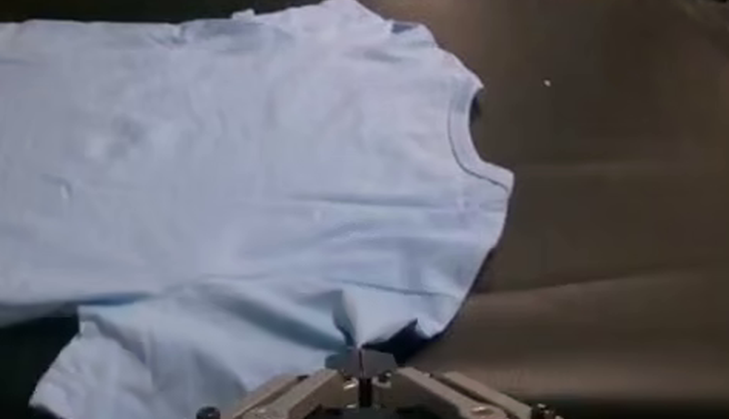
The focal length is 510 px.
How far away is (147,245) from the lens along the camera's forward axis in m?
0.315

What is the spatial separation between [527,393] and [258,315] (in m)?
0.145

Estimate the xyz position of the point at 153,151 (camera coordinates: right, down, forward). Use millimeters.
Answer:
(-165, -45, 392)

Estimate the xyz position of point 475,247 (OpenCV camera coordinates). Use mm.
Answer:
(68, 24, 321)

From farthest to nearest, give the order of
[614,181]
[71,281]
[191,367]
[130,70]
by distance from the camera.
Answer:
[130,70] > [614,181] > [71,281] > [191,367]

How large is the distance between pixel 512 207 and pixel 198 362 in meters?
0.229

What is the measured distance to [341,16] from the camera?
0.609 meters

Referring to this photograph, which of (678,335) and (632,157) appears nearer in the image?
(678,335)

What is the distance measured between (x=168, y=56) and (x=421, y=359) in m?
0.415

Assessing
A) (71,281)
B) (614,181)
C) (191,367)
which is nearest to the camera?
(191,367)

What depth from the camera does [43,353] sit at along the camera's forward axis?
0.840 feet

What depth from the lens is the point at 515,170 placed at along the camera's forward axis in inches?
15.42

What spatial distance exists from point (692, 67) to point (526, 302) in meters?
0.386

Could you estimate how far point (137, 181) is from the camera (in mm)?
364

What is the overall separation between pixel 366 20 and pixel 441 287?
0.406 m

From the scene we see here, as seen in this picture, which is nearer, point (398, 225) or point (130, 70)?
point (398, 225)

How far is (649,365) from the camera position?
0.873 feet

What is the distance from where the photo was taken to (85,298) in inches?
10.87

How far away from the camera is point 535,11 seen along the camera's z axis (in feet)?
2.084

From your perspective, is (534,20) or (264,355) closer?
(264,355)

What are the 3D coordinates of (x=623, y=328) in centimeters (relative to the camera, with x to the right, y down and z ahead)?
(14.2, 6.6, 28.3)

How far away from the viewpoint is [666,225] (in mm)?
350
